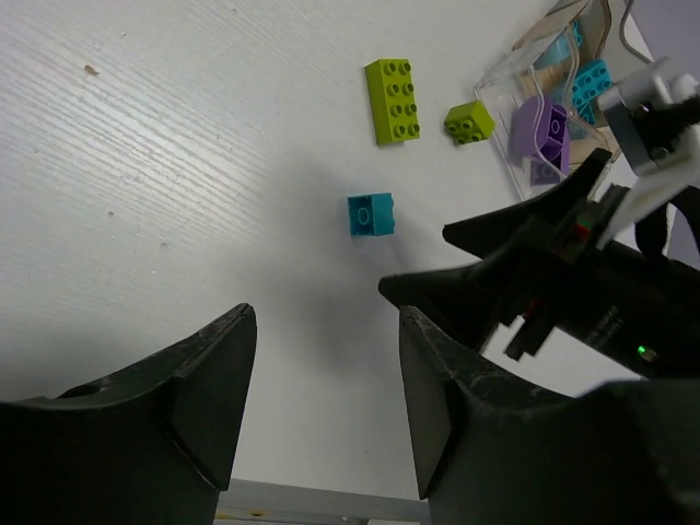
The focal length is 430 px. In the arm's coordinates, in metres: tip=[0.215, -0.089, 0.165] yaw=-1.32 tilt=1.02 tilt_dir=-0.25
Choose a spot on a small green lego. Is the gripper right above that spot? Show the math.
Small green lego: at (389, 82)
Going straight down, the gripper lands at: (185, 286)
Error right in the picture ≈ 0.151 m
Error up in the picture ≈ 0.154 m
Picture right, in the arm's axes = (cos(yaw), sin(yaw)) = (cos(-1.32), sin(-1.32)) = (0.248, -0.969)
Picture up, in the arm's axes = (-sin(yaw), cos(yaw)) = (0.969, 0.248)
Move = error right × picture right + error up × picture up = 0.151 × (0.248, -0.969) + 0.154 × (0.969, 0.248) = (0.187, -0.108) m
Goal = tip + move = (0.215, -0.089) + (0.187, -0.108) = (0.402, -0.197) m
Length of the move = √(0.187² + (-0.108)²) = 0.216 m
Lined up (within 0.02 m)? 0.216 ≥ 0.02, so no
